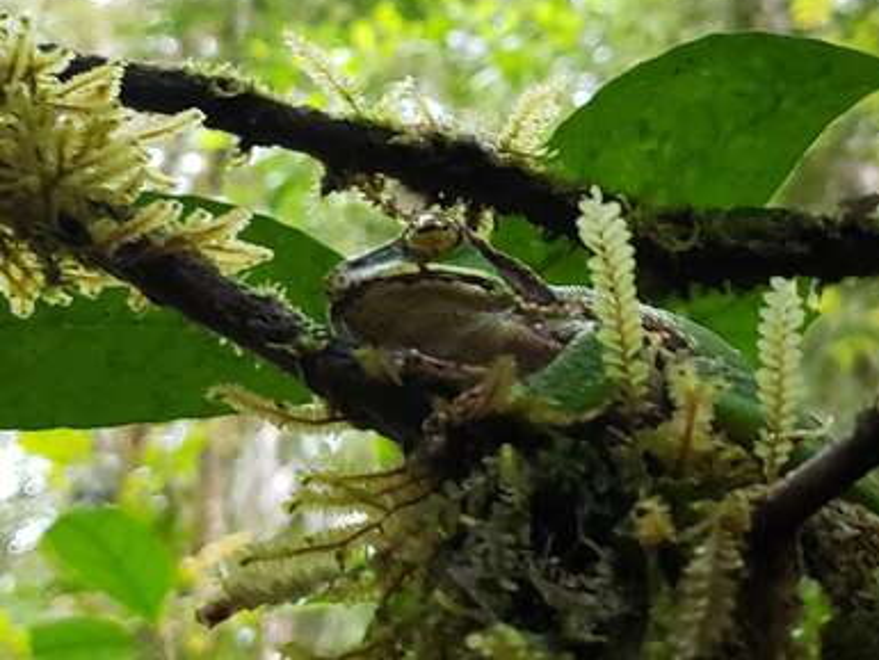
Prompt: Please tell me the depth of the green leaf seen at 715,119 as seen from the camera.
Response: About 262 millimeters

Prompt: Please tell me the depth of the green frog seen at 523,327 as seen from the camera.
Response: About 199 millimeters

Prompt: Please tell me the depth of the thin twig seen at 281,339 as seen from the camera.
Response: About 191 millimeters

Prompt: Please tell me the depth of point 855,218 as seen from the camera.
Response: About 263 millimeters

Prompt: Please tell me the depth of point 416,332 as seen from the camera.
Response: About 198 millimeters

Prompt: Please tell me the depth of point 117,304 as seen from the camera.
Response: About 236 millimeters

